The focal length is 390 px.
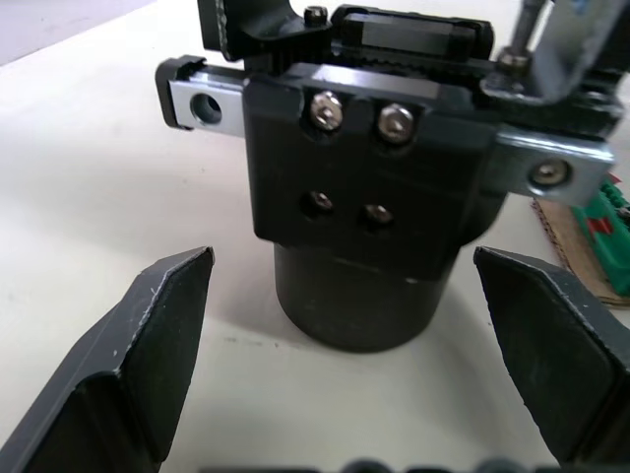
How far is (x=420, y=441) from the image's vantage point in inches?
3.34

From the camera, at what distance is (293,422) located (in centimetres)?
8.7

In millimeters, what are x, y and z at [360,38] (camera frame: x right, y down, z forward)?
(10, -42, 85)

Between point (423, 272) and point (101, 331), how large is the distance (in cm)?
5.3

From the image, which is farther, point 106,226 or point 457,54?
point 106,226

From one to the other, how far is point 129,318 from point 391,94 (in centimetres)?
5.4

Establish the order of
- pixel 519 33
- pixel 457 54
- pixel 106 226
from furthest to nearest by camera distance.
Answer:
pixel 106 226 > pixel 457 54 > pixel 519 33

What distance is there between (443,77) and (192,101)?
0.049 meters

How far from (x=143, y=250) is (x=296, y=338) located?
57 millimetres

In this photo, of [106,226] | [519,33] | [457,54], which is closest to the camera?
[519,33]

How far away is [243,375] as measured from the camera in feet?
0.306

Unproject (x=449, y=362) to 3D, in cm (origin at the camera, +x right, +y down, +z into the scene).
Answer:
(3.4, 3.3, 10.0)

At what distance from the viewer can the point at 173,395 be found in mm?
76

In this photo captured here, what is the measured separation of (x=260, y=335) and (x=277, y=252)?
24 mm

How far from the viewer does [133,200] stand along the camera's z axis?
0.140 metres

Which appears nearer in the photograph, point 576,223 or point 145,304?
point 145,304

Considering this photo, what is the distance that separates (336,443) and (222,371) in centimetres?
3.1

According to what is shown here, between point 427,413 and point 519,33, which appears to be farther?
point 427,413

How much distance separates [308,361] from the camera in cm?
9.8

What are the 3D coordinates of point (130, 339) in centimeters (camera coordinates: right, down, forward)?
(-2.9, 1.7, 6.0)

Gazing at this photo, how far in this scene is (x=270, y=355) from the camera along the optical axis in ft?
0.324

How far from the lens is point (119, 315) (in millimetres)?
65

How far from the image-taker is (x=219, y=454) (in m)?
0.078
